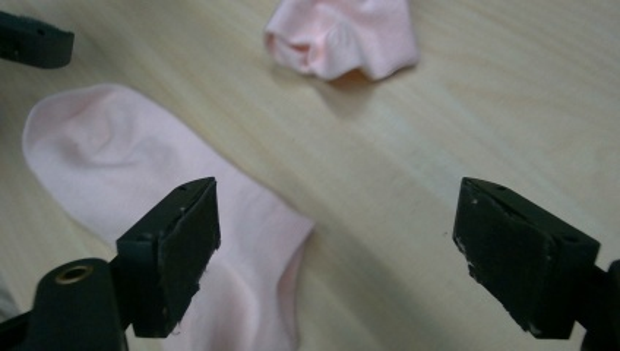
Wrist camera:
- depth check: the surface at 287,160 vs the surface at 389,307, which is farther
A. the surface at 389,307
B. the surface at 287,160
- B
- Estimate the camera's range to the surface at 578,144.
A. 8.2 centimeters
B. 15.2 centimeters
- B
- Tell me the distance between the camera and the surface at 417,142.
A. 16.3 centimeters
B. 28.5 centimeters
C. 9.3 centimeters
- A
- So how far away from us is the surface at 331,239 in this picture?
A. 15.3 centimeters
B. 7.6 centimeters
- A
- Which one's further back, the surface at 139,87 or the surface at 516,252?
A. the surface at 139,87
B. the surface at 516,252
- A
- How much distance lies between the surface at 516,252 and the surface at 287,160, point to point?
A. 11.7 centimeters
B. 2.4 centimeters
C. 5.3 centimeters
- A
